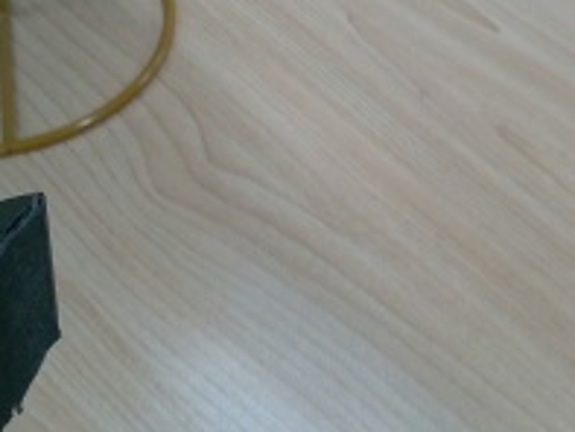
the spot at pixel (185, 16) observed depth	0.29 meters
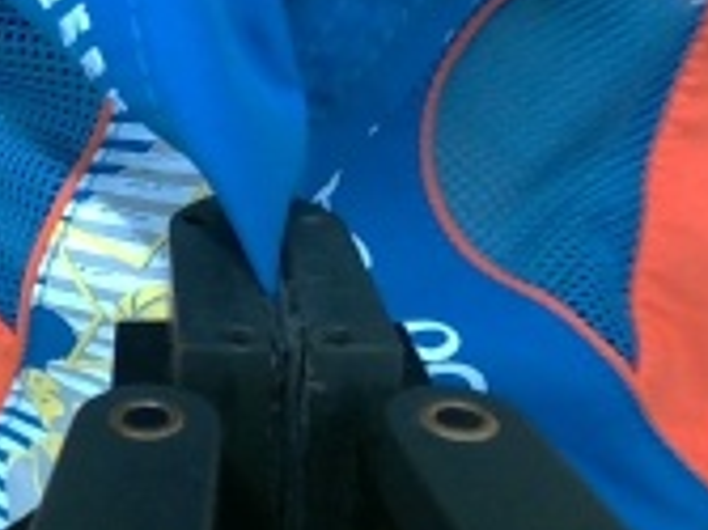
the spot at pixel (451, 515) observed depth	0.06 meters
